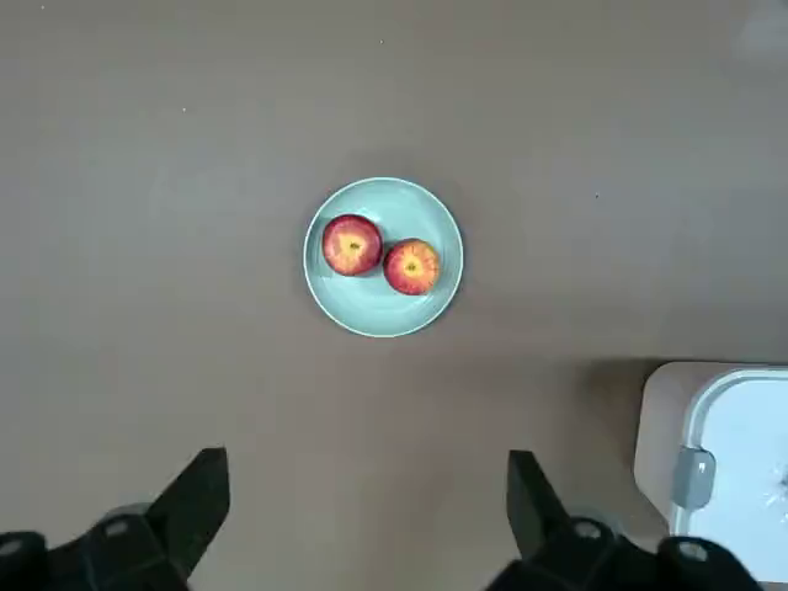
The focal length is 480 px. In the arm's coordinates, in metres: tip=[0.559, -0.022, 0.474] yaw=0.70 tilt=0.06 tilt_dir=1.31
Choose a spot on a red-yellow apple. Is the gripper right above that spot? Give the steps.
Red-yellow apple: at (351, 237)
Where the gripper would land: (378, 308)
Offset right in the picture ≈ -0.029 m
Offset up in the picture ≈ 0.088 m
Picture right, in the arm's axes = (cos(yaw), sin(yaw)) = (cos(0.70), sin(0.70)) = (0.765, 0.644)
Picture up, in the arm's axes = (-sin(yaw), cos(yaw)) = (-0.644, 0.765)
Move = offset right × picture right + offset up × picture up = -0.029 × (0.765, 0.644) + 0.088 × (-0.644, 0.765) = (-0.079, 0.049) m
New position = tip + move = (0.559, -0.022) + (-0.079, 0.049) = (0.480, 0.027) m
Distance to move = √((-0.079)² + 0.049²) = 0.093 m
Lined up (within 0.02 m)? 0.093 ≥ 0.02, so no
